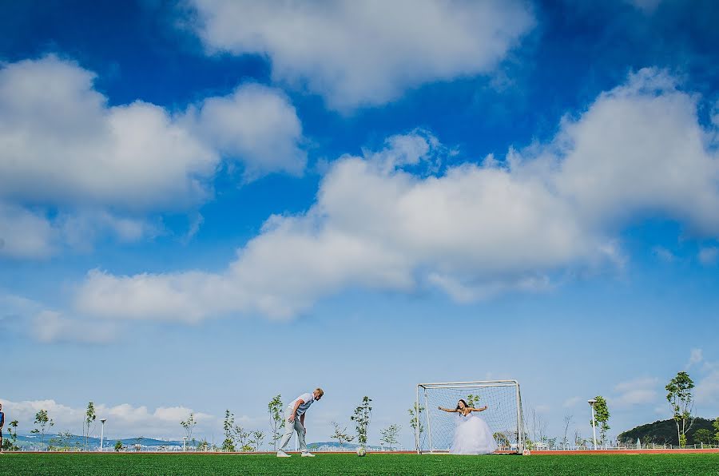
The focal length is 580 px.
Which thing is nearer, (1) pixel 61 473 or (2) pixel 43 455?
(1) pixel 61 473

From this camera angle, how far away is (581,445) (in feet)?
136

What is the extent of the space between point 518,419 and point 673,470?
16150 millimetres

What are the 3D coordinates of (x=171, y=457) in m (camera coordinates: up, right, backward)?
(-5.22, -4.47, -13.91)

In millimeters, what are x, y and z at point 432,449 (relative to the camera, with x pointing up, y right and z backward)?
(-8634, 2987, -23891)

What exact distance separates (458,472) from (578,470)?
1617 mm

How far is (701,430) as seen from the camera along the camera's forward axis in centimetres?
7200

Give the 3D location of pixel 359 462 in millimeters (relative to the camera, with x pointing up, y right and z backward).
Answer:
(-4044, 7, -10516)

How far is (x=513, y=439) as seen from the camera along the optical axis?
23.7 meters

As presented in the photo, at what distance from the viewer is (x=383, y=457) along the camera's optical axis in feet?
47.9

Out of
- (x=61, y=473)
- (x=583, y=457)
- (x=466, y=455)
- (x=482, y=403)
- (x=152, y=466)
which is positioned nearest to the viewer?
(x=61, y=473)

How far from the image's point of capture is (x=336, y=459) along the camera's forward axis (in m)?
12.2

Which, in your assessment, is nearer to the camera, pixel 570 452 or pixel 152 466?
pixel 152 466

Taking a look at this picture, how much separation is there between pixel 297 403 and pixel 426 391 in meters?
12.1

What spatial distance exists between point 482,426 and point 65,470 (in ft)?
38.4

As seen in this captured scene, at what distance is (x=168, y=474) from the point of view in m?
7.12

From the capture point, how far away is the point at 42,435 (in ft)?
194

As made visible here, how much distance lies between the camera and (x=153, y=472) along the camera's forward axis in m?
7.41

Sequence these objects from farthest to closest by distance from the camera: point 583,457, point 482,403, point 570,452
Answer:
point 482,403 > point 570,452 > point 583,457

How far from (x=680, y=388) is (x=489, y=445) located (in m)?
52.3

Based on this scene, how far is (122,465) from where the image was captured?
9180 millimetres

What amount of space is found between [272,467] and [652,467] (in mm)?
5404

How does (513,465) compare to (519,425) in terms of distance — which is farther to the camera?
(519,425)
